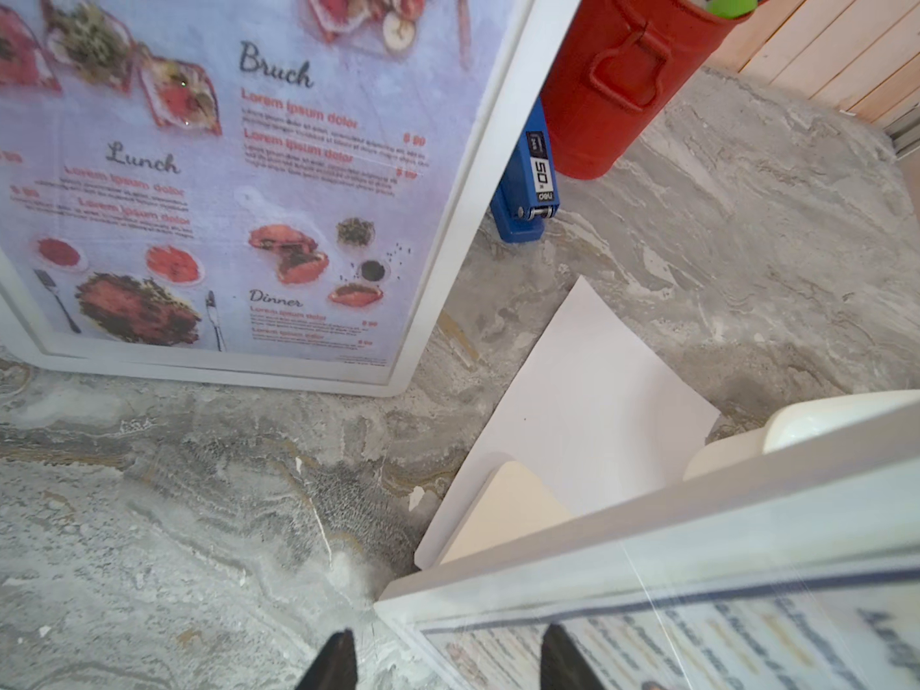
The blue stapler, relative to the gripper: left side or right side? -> right
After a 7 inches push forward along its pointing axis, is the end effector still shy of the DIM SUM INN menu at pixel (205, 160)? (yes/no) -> no
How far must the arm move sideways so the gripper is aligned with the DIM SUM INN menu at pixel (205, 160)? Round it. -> 3 inches left
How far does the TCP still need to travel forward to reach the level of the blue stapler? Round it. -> 9 inches
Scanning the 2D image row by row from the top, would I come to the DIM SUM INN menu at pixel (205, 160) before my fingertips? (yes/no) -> yes
